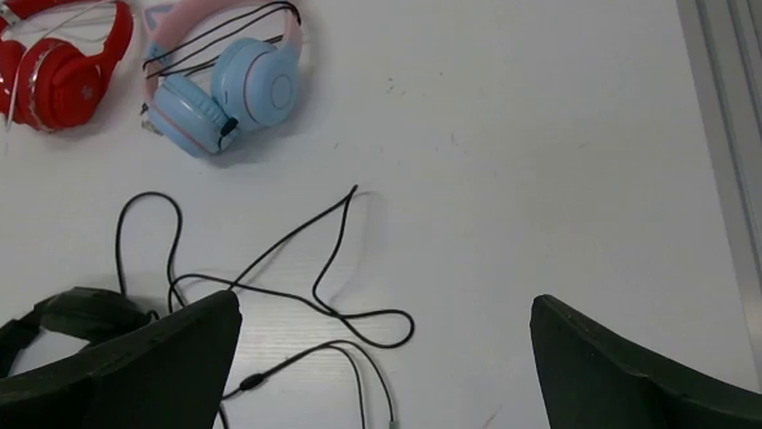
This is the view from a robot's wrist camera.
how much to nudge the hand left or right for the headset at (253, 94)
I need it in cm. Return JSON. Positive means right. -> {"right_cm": -13.1}
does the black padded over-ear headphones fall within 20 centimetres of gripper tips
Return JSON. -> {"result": false}
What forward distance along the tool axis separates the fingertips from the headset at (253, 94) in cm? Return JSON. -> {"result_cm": 31.6}
